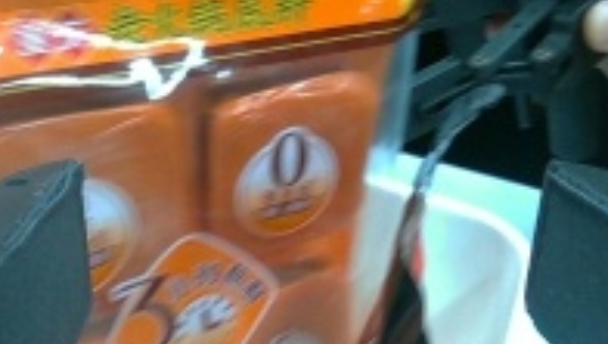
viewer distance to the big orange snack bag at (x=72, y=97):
170 millimetres
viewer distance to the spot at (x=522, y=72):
267 millimetres
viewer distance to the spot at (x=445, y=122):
275 millimetres
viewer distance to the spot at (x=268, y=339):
237 millimetres
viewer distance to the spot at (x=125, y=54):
175 millimetres
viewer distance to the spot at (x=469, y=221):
260 millimetres
